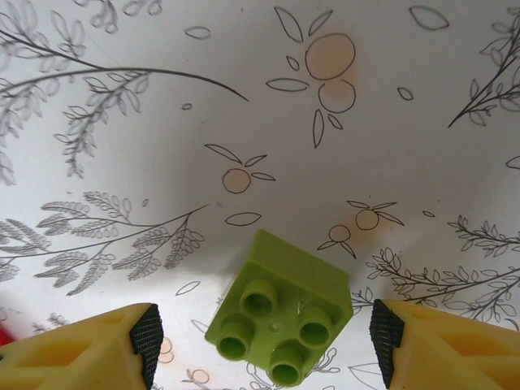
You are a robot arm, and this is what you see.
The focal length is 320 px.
The TCP must translate sideways to align with the lime brick at (x=280, y=317), by 0.004 meters to the right.
